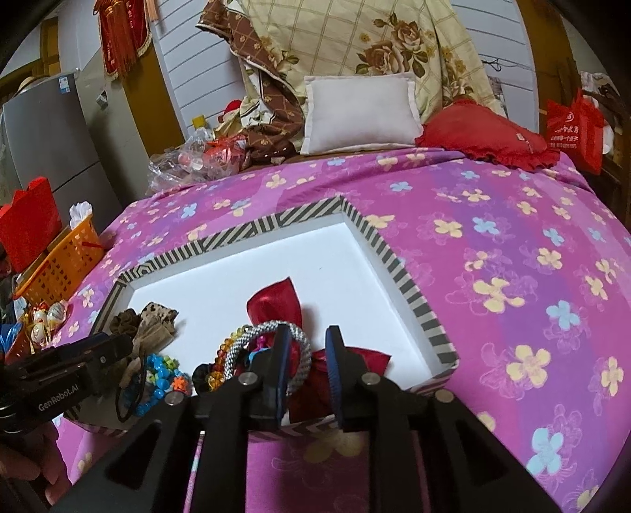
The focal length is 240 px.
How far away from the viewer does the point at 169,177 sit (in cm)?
72.3

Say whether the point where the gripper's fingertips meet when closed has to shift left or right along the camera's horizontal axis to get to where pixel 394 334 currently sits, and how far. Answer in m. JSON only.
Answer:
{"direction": "right", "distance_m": 0.064}

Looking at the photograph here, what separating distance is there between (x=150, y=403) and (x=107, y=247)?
0.583 metres

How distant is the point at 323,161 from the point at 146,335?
0.467m

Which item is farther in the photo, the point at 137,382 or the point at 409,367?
the point at 137,382

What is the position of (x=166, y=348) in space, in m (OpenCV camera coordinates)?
(-0.136, 0.077, 0.201)

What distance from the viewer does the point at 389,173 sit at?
385 millimetres

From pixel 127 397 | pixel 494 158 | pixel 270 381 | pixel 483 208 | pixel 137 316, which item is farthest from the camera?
pixel 494 158

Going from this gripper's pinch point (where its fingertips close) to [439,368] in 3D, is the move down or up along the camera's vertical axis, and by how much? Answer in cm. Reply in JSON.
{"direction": "down", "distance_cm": 2.3}

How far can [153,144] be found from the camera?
3.500ft

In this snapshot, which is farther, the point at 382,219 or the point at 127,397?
the point at 382,219

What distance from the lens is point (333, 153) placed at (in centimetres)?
70.6

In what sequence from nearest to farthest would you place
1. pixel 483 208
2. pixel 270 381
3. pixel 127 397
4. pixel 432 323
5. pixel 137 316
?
pixel 270 381 < pixel 432 323 < pixel 127 397 < pixel 137 316 < pixel 483 208

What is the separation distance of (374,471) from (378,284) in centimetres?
17.2

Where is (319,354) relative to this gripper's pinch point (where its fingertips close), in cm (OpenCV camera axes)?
(0.8, 1.7, 1.8)

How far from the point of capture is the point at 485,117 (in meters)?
0.402

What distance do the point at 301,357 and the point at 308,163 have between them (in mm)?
480

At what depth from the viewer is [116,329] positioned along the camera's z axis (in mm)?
210

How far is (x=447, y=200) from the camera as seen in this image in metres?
0.286

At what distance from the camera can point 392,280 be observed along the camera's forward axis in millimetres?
180

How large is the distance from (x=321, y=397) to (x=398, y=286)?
9.6cm

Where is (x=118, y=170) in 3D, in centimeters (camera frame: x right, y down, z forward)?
(-134.3, -71.7, 125.2)

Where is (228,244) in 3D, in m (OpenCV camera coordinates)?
(-0.094, -0.031, 0.285)

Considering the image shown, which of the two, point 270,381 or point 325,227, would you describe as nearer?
point 270,381

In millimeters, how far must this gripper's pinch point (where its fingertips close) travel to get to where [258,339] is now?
44

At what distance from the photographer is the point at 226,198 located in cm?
49.3

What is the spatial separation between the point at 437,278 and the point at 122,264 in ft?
1.779
